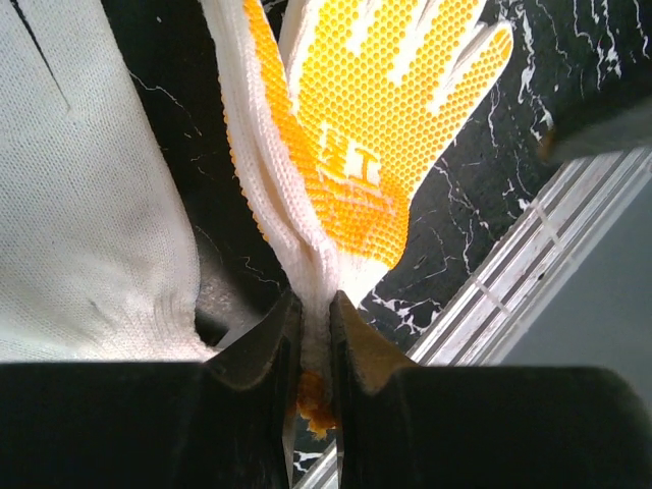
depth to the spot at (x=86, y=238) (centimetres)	16.0
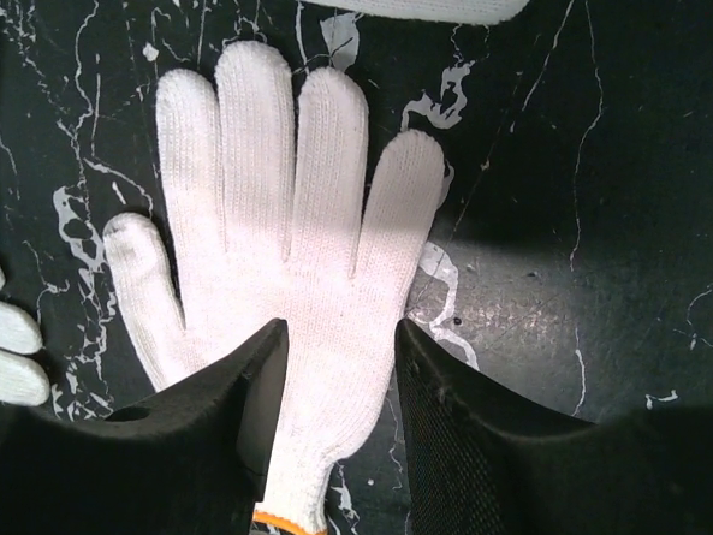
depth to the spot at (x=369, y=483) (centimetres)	23.6
